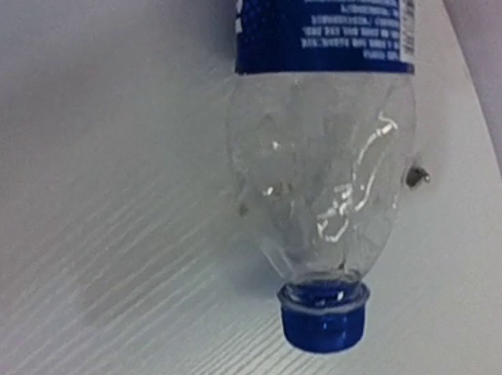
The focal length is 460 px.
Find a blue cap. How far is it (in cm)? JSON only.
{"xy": [321, 310], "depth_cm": 14.8}
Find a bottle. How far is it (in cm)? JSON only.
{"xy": [321, 106], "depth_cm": 12.9}
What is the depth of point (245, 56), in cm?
12.4
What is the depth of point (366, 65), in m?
0.114
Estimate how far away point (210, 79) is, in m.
0.152
